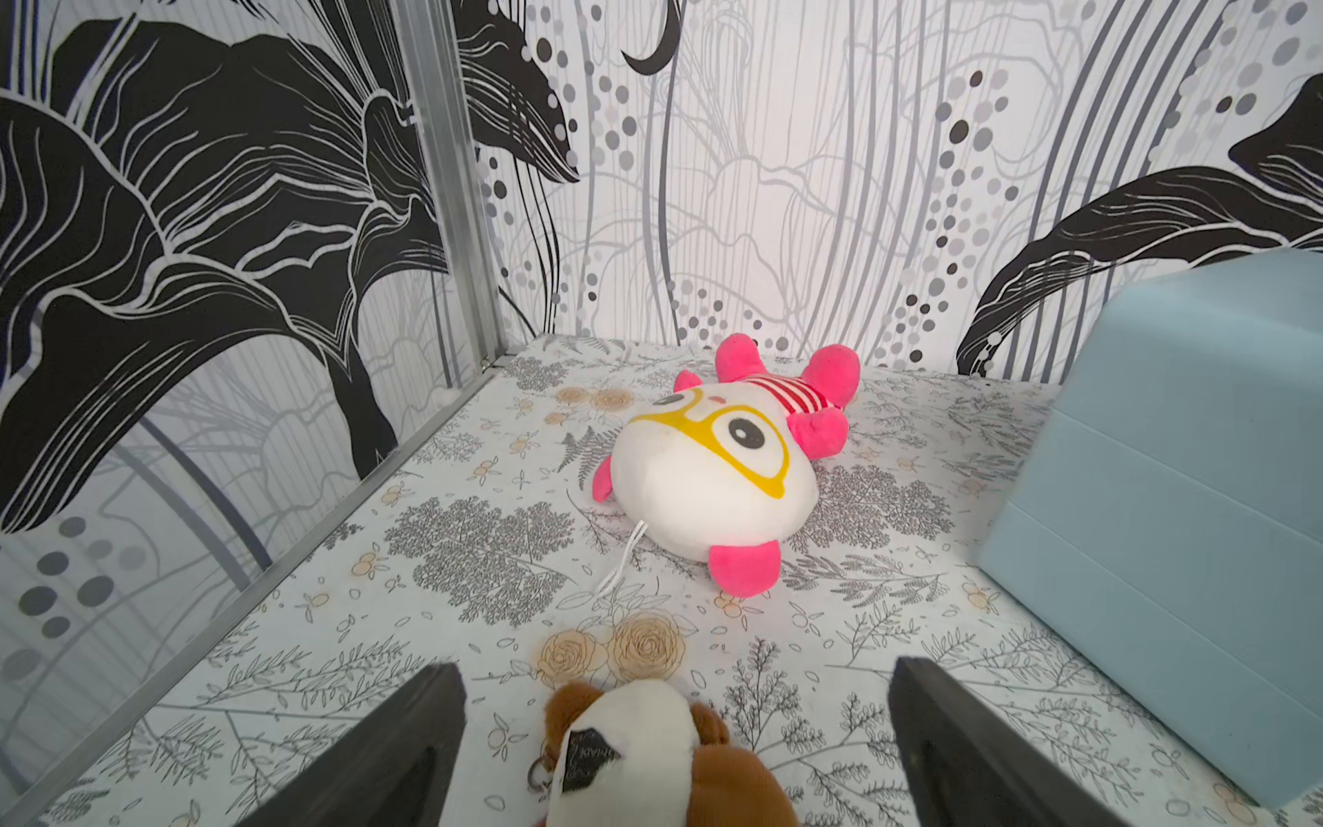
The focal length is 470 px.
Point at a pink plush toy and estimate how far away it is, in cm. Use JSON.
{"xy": [716, 466], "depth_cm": 24.9}
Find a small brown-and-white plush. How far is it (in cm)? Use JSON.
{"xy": [630, 750], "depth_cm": 17.2}
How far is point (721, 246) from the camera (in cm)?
48.0
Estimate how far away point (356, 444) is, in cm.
40.6
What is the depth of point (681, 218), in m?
0.473
